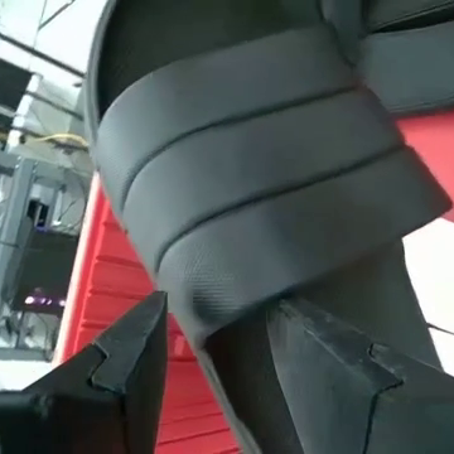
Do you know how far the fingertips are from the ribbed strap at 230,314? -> 0.5 centimeters
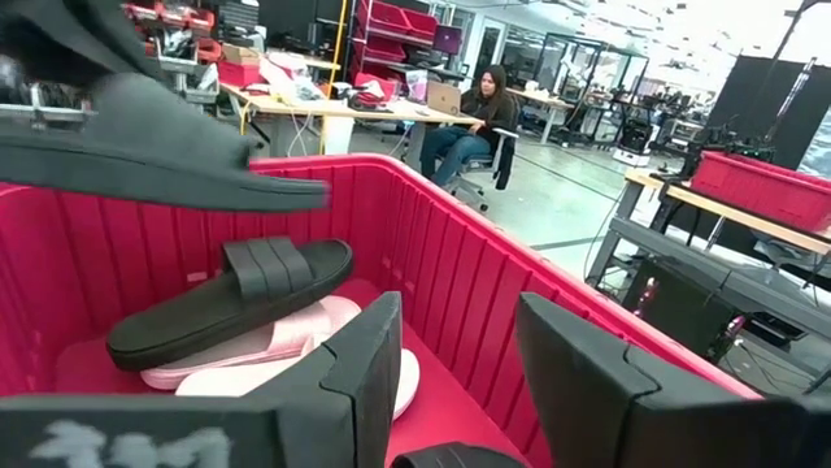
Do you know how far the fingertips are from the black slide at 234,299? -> 40.7 centimeters
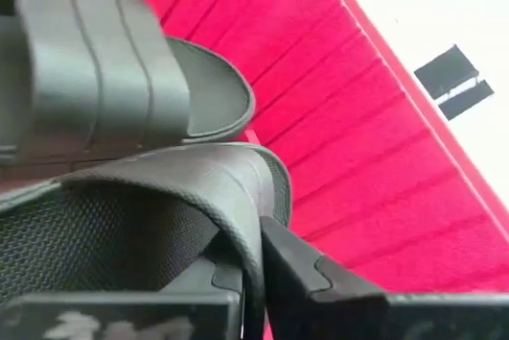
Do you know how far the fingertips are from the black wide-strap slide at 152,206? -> 3.8 centimeters
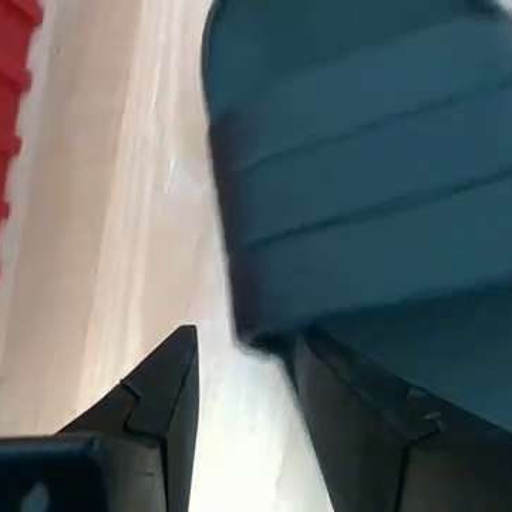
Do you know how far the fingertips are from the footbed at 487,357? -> 6.8 centimeters
